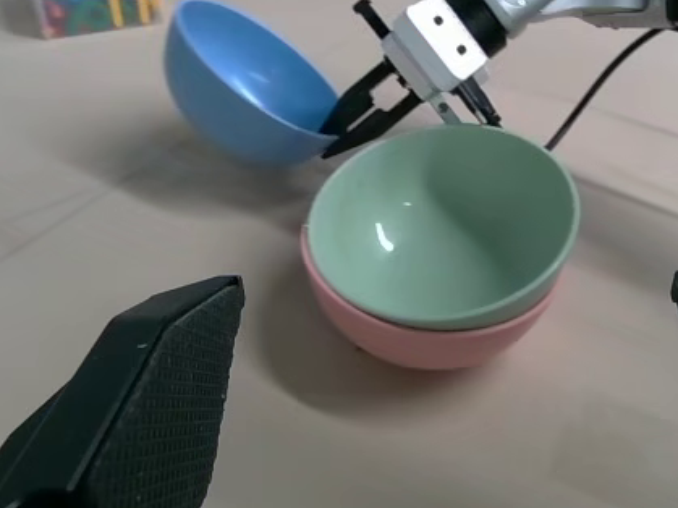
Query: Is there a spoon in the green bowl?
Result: No
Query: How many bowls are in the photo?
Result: Three
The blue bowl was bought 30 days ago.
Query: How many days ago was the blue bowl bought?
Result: 30 days
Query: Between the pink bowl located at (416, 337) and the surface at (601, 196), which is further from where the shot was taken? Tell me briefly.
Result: The surface at (601, 196) is farther.
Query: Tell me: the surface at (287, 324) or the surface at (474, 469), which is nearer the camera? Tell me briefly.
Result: It looks like the surface at (474, 469) is nearer.
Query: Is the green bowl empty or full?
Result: The green bowl is empty.
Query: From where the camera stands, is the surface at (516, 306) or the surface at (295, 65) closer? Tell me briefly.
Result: That would be the surface at (516, 306).
